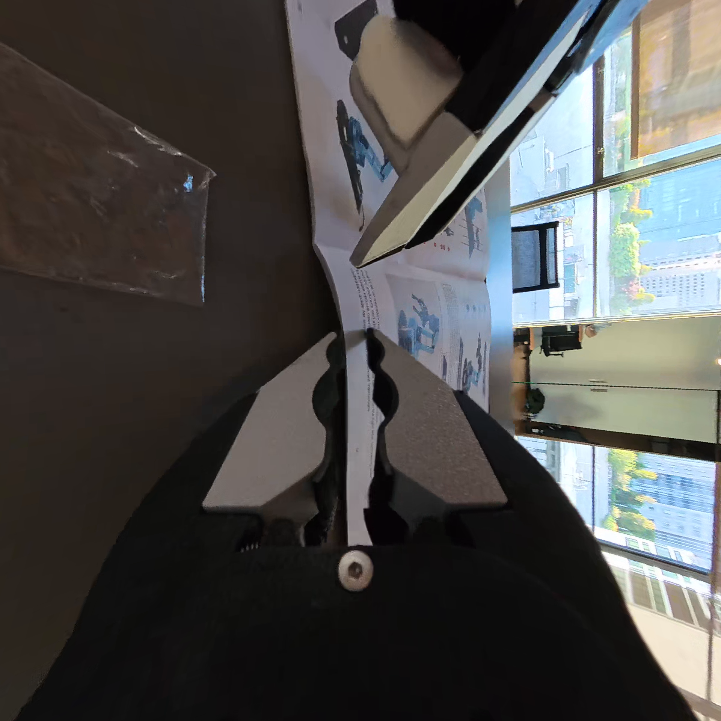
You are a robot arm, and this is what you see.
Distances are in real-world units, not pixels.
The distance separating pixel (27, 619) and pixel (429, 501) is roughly 3.7 in.
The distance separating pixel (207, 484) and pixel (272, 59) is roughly 6.3 in.
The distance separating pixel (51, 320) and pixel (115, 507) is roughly 2.0 in.
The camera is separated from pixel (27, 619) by 2.7 in.
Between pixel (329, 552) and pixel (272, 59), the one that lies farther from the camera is pixel (272, 59).
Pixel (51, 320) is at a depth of 2.8 in.
